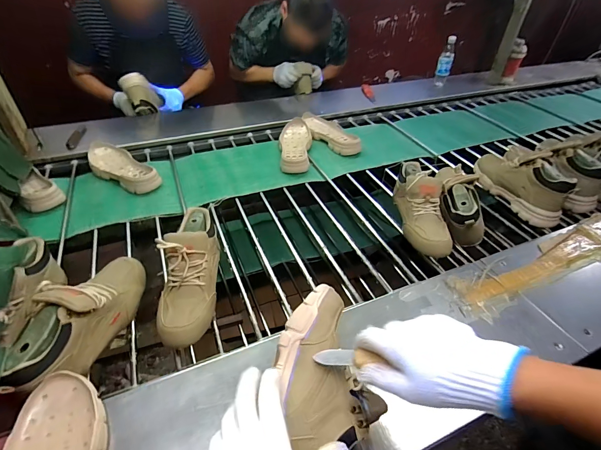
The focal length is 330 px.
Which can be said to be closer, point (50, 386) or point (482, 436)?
point (50, 386)

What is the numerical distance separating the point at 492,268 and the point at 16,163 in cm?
119.4

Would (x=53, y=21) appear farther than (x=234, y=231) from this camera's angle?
Yes

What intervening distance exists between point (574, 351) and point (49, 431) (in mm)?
802

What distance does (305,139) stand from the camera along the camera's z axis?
1135mm

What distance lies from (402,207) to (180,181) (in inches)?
24.41

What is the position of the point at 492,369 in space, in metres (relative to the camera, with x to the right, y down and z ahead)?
(0.176, 0.133, 0.305)

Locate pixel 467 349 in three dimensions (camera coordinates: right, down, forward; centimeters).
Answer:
(16.9, 12.6, 33.7)

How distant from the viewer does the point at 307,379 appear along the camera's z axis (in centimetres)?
41.7

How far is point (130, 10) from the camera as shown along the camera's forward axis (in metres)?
1.176

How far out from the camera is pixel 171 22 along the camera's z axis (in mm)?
1278

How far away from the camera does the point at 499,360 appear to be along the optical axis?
12.28 inches

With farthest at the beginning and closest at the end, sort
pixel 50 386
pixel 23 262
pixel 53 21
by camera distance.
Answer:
1. pixel 53 21
2. pixel 23 262
3. pixel 50 386

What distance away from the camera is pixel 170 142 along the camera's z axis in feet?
3.615

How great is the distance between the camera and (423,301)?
0.624 metres

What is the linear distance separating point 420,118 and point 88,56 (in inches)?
52.44

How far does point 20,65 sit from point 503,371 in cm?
235.2

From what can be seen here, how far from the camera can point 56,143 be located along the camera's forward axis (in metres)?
1.048

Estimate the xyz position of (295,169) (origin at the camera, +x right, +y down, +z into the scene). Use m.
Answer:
(-0.015, -0.169, 1.008)

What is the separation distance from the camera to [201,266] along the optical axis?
60.9cm

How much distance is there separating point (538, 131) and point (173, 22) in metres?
1.469

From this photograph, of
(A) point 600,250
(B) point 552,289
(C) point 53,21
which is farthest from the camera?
(C) point 53,21

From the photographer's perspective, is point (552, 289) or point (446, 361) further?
point (552, 289)
